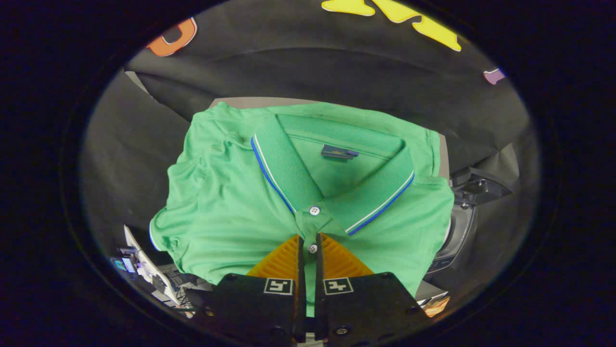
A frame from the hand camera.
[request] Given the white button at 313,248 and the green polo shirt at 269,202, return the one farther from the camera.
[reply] The green polo shirt.
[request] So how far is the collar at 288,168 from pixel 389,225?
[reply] 4.4 inches.
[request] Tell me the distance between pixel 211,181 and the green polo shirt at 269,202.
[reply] 2.9 inches.
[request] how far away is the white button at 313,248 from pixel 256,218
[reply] 2.4 inches.
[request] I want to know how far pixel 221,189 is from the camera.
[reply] 5.6 inches.
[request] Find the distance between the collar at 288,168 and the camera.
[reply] 5.4 inches.
